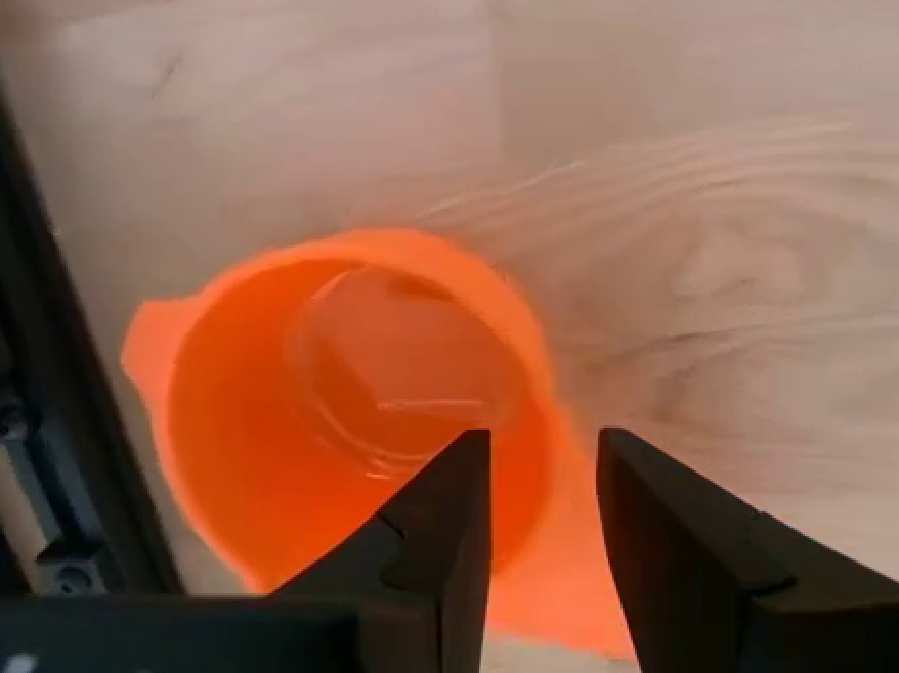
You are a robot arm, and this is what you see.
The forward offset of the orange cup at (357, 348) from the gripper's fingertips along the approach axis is 5.8 cm.
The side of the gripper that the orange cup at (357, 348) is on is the left.
